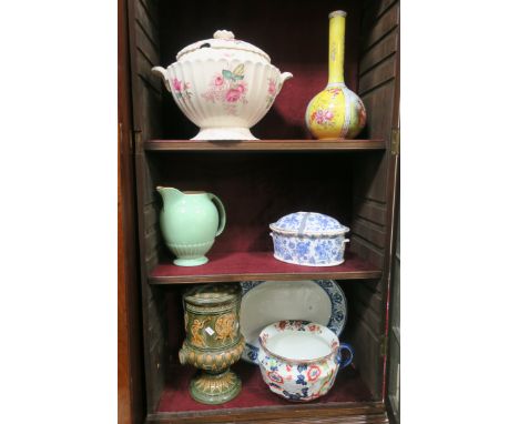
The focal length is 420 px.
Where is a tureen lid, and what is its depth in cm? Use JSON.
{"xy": [223, 43], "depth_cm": 99.9}
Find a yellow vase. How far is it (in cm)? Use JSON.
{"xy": [336, 93], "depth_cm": 110.5}
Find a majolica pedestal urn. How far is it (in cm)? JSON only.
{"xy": [213, 341], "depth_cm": 111.8}
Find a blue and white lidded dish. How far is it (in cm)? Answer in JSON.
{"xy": [308, 239], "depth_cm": 110.4}
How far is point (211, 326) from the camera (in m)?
1.11
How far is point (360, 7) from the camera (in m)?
1.24
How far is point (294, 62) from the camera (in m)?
1.25
